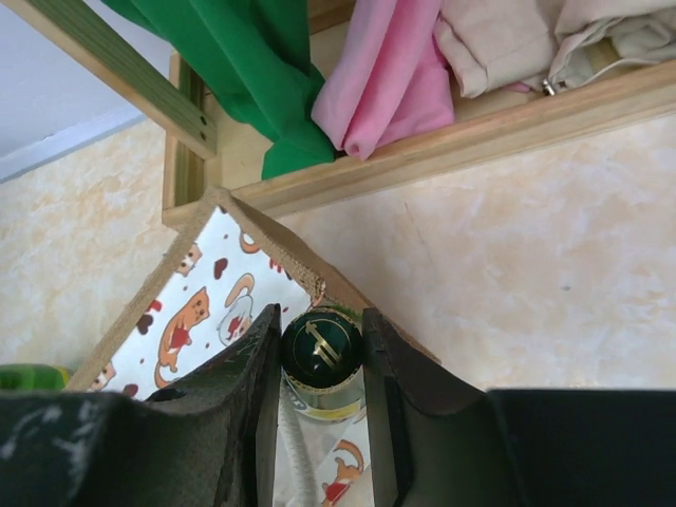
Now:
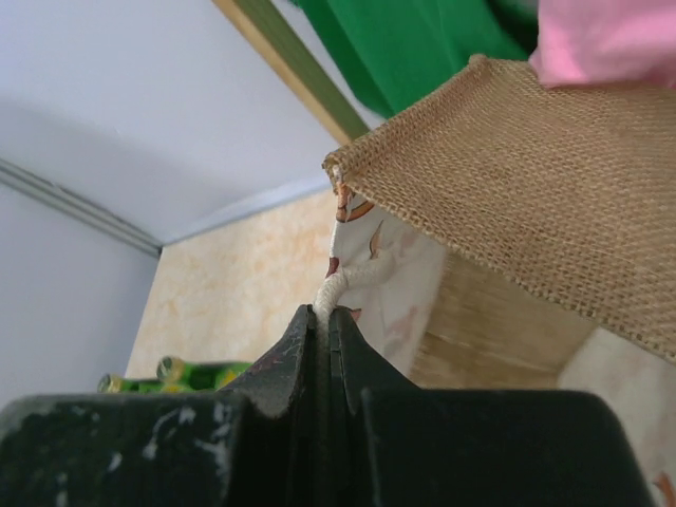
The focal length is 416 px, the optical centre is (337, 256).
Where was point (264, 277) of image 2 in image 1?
[45, 250]
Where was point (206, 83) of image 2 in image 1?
out of view
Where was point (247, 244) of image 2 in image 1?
[20, 211]
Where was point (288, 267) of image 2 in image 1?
[74, 234]
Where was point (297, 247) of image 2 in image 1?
[83, 208]
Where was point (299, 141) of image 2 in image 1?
[60, 69]
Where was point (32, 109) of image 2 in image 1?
out of view
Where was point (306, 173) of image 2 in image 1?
[86, 115]
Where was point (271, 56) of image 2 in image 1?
out of view
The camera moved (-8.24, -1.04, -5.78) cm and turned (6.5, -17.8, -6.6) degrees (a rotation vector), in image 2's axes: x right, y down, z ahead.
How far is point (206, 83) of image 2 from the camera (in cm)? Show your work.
In image 1: out of view, so can't triangulate
Estimated depth ≈ 58.4 cm
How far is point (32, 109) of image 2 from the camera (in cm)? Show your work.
In image 1: out of view, so can't triangulate
Estimated depth ≈ 65.6 cm
